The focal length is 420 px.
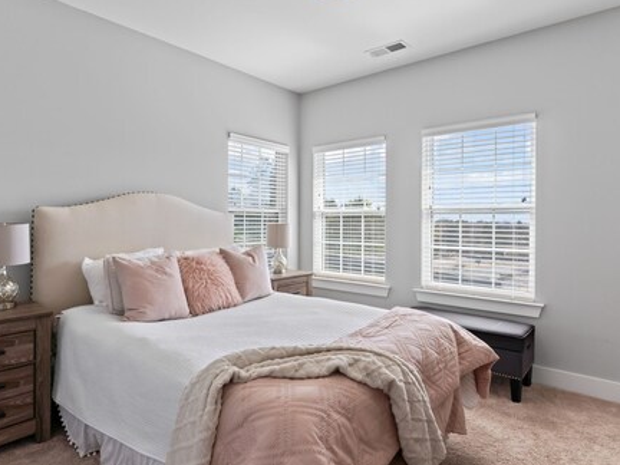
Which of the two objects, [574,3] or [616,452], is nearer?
[616,452]

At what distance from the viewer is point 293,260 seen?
5036 mm

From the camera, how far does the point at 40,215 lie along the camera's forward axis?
8.57 feet

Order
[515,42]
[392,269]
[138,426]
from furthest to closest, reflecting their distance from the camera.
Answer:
[392,269]
[515,42]
[138,426]

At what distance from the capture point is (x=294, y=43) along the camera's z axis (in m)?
3.53

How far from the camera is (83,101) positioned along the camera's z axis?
2.94m

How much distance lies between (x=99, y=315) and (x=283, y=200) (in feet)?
8.84

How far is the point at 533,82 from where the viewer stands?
3442 millimetres

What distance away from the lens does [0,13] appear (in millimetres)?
2476

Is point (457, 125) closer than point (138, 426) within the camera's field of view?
No

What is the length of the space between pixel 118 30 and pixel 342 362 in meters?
3.03

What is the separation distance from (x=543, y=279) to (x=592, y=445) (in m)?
1.25

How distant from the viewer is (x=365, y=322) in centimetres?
251

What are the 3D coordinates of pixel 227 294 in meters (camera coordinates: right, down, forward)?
(-0.58, 0.43, 2.88)

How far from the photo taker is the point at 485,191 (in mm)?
3721

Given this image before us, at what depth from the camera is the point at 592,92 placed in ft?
10.5

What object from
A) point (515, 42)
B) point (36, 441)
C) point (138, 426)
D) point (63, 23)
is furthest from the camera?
point (515, 42)

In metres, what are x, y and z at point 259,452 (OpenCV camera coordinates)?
(-0.16, 0.68, 1.33)

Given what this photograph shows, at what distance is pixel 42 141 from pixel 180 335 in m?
1.74

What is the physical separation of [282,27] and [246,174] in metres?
1.58

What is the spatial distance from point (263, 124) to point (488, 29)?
2285 millimetres

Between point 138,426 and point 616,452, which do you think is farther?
point 616,452

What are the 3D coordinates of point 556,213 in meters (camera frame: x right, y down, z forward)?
(1.90, -0.16, 3.40)
